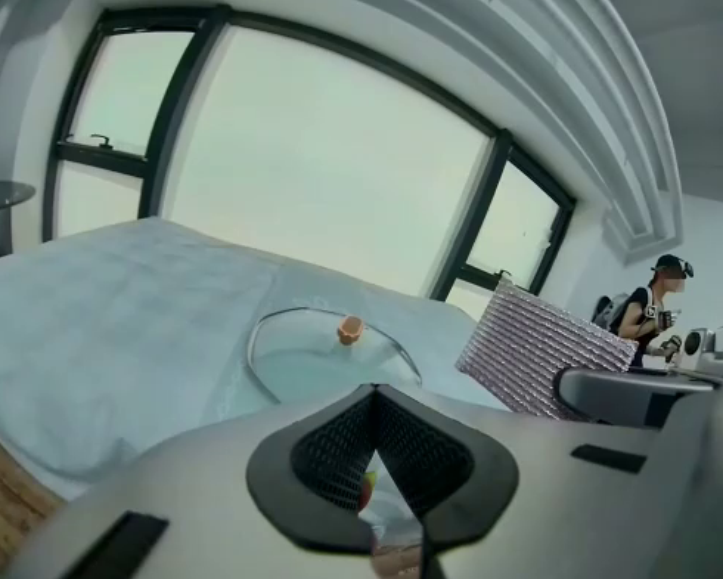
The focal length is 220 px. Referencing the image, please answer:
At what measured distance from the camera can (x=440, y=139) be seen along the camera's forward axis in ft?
3.425

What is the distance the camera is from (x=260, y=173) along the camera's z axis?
0.962 m

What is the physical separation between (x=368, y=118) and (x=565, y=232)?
5.531 ft

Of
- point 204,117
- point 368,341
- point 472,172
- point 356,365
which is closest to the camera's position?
point 356,365

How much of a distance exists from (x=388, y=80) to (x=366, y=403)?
1.388 m

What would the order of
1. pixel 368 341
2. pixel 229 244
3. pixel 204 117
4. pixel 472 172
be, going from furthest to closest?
pixel 472 172 → pixel 204 117 → pixel 229 244 → pixel 368 341

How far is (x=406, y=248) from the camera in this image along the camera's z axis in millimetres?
1255

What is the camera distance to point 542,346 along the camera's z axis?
0.441ft

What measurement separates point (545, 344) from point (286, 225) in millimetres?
1142

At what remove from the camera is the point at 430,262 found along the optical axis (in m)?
1.318

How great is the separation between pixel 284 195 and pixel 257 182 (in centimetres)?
14.9

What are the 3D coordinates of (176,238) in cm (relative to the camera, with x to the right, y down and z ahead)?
(-56.5, -14.5, 56.2)

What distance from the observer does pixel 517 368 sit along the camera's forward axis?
14.6 centimetres

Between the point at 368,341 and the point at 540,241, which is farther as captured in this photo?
the point at 540,241

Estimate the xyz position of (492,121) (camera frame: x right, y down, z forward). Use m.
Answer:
(0.760, -0.976, 0.976)

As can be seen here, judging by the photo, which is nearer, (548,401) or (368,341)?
(548,401)

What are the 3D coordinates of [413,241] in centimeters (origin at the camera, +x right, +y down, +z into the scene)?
(30.3, -27.7, 124.6)

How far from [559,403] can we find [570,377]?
22 mm

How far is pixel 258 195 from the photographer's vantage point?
1002 millimetres

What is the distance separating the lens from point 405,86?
90.0 cm

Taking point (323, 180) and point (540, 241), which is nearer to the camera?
point (323, 180)

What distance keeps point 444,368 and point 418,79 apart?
1.323 metres

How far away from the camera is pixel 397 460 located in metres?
0.090
